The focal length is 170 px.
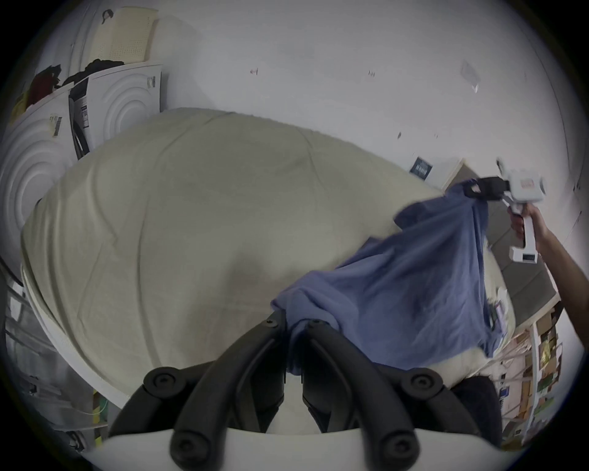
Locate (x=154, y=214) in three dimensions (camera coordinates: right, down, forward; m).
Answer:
(-0.235, -0.036, 0.229)

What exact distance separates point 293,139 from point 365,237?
0.502 metres

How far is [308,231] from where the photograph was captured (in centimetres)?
30.2

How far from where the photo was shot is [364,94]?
74.3 centimetres

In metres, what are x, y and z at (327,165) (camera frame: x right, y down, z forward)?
(0.105, -0.226, 0.523)

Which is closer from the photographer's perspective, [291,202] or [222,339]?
[222,339]

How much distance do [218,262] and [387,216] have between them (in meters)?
0.415

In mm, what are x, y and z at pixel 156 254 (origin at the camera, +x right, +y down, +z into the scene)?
(-192, 25, 193)

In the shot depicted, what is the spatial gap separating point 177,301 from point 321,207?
0.305m

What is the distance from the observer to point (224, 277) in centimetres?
20.9

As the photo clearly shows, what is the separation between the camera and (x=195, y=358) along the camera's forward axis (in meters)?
0.136

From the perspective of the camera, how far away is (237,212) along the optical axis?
28.4cm

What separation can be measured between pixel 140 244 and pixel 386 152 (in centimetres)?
129.5

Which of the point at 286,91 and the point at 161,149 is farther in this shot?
the point at 286,91

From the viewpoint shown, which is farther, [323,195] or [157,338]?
[323,195]

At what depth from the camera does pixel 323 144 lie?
0.692 metres

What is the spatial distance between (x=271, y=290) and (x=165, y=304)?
0.448ft

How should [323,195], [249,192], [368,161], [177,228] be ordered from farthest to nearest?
1. [368,161]
2. [323,195]
3. [249,192]
4. [177,228]

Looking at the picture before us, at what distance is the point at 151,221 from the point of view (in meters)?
0.220

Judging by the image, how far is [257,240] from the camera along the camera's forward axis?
0.260 meters

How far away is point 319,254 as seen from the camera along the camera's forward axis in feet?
0.907

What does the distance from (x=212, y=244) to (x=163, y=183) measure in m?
0.197

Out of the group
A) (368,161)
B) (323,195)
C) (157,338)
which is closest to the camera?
(157,338)
